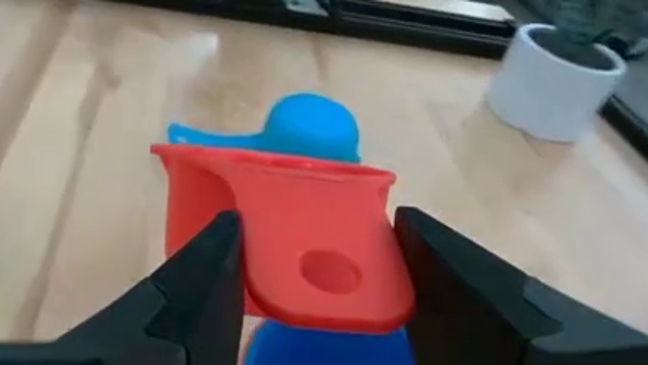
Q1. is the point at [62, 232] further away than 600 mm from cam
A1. No

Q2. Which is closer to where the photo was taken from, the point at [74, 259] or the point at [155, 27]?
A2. point at [74, 259]

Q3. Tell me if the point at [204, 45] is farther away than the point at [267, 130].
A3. Yes

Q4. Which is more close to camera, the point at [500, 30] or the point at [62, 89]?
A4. point at [62, 89]

